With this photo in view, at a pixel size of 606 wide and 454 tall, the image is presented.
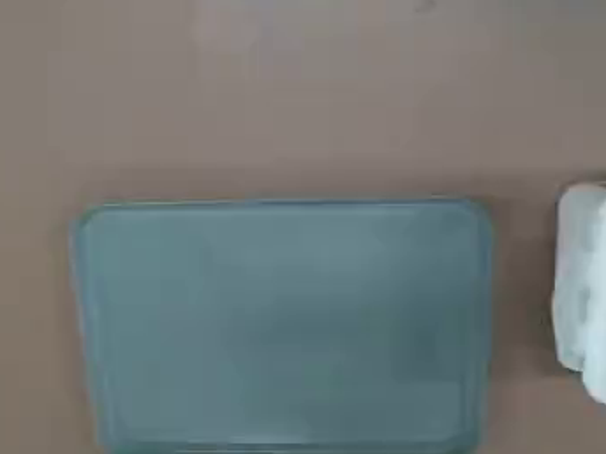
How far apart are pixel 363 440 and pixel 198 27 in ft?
1.25

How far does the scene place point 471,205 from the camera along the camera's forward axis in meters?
0.56

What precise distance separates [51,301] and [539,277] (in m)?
0.42

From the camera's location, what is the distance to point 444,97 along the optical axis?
546mm

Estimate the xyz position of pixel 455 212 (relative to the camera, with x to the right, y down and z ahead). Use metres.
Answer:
(0.124, -0.011, 0.557)

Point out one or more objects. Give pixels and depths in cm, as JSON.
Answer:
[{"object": "dark grey tray", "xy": [282, 329], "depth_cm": 58.8}]

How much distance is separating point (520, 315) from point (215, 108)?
31.0cm

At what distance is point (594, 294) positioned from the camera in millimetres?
458

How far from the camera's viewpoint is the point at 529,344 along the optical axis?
58.6cm

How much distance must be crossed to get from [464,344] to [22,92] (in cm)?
42.3

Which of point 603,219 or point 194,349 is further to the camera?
point 194,349

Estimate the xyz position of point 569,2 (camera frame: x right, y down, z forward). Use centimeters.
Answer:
(20.1, -16.9, 52.6)

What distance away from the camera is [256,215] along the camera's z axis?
0.57 meters

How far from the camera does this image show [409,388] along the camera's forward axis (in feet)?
1.95

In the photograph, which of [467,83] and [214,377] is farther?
[214,377]

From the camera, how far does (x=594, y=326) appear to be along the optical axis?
0.47m

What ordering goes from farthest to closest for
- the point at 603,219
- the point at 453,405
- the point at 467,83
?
the point at 453,405 → the point at 467,83 → the point at 603,219

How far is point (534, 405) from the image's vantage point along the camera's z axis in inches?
23.54
